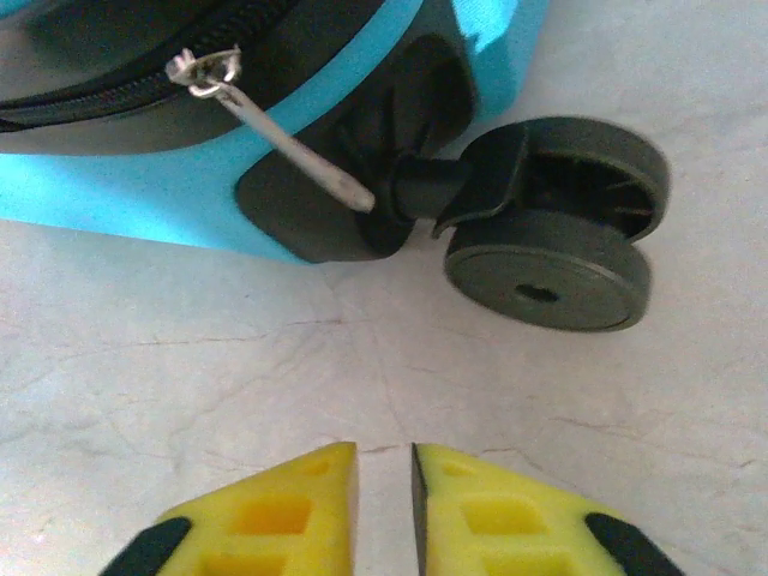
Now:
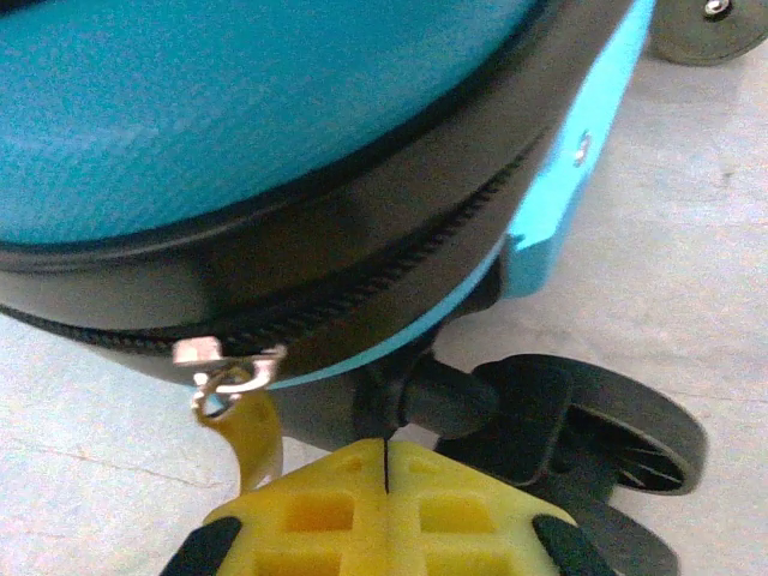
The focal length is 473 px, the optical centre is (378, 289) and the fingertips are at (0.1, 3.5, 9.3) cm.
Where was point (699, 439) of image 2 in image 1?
[658, 162]
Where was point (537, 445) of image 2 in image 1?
[502, 184]
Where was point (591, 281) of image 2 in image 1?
[571, 84]
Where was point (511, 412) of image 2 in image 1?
[482, 170]
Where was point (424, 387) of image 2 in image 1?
[411, 182]
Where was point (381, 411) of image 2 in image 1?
[378, 210]
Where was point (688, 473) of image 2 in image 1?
[653, 193]
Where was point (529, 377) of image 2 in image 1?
[496, 140]
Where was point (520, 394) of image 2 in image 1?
[489, 154]
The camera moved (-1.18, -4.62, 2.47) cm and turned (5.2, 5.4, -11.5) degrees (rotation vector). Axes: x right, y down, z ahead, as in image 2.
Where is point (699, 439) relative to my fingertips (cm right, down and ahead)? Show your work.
In image 1: (658, 162)
Lens distortion: small
Corrected for the turn = (658, 162) rotated by (-5.2, -5.4, 11.5) degrees = (612, 262)
Disparity in y = 262 - 439 = -177 px
Pixels from centre = 262 - 289 = -27 px
Depth = (focal length * move down - pixels from centre * move ahead) / disparity = (473 * (-4.62) - (-27) * 2.47) / (-177) = (-2185.26 - (-66.69)) / (-177) = -2118.57 / (-177) = 12.0 cm
Right of the camera = (x - centre x) * depth / focal length = (699 - 378) * 12.0 / 473 = 8.1 cm
Down from the camera = (y - centre y) * depth / focal length = (439 - 289) * 12.0 / 473 = 3.8 cm
Offset = (right, down, depth) - fingertips = (8.1, 3.8, 12.0) - (0.1, 3.5, 9.3) = (8.0, 0.3, 2.7) cm
Between the fingers? no
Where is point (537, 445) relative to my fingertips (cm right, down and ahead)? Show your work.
In image 1: (502, 184)
Lens distortion: small
Corrected for the turn = (502, 184) rotated by (-5.2, -5.4, 11.5) degrees = (468, 251)
Disparity in y = 251 - 445 = -194 px
Pixels from centre = 251 - 289 = -38 px
Depth = (focal length * move down - pixels from centre * move ahead) / disparity = (473 * (-4.62) - (-38) * 2.47) / (-194) = (-2185.26 - (-93.86)) / (-194) = -2091.4 / (-194) = 10.8 cm
Right of the camera = (x - centre x) * depth / focal length = (537 - 378) * 10.8 / 473 = 3.6 cm
Down from the camera = (y - centre y) * depth / focal length = (445 - 289) * 10.8 / 473 = 3.6 cm
Offset = (right, down, depth) - fingertips = (3.6, 3.6, 10.8) - (0.1, 3.5, 9.3) = (3.5, 0.1, 1.5) cm
Between the fingers? maybe
